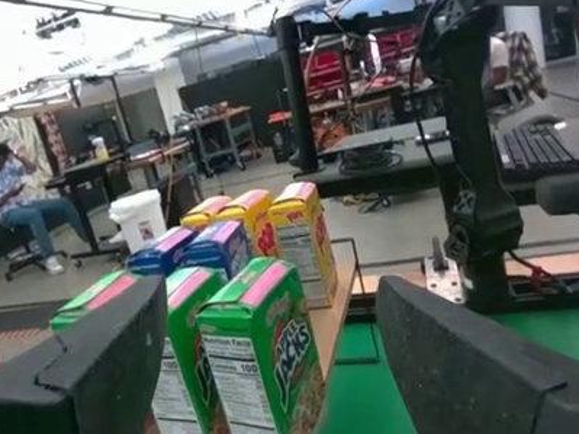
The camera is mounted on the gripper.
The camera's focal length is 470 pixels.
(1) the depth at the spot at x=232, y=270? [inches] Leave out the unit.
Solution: 16
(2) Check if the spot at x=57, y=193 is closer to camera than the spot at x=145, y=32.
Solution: Yes
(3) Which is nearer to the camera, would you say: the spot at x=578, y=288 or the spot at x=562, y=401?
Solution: spot at x=562, y=401
